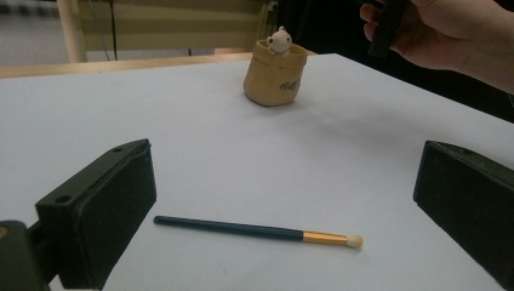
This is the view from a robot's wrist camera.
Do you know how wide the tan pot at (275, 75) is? 7.6 cm
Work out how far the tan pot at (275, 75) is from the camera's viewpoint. 35.4 cm
